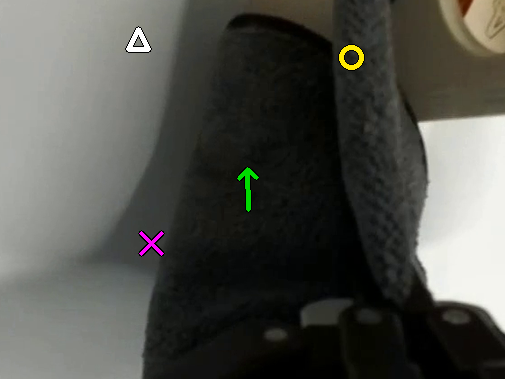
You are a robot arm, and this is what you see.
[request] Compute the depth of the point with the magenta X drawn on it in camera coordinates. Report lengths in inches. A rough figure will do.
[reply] around 9 inches
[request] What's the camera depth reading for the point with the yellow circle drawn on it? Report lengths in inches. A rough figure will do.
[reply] around 7 inches
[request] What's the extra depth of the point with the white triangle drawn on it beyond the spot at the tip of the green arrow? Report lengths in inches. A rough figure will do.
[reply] around 2 inches
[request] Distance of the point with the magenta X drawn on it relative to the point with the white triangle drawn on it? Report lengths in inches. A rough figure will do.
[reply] around 3 inches
